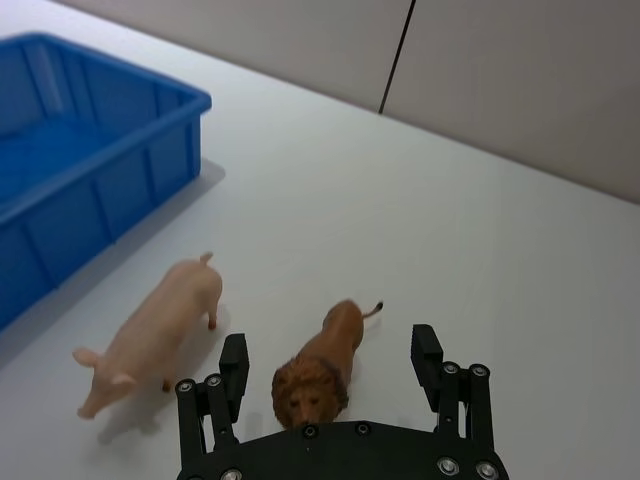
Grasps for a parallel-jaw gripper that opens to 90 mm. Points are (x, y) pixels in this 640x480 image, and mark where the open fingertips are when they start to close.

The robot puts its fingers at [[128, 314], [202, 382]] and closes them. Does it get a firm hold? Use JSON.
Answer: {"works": true}

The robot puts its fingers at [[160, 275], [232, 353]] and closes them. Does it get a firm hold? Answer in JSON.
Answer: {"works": true}

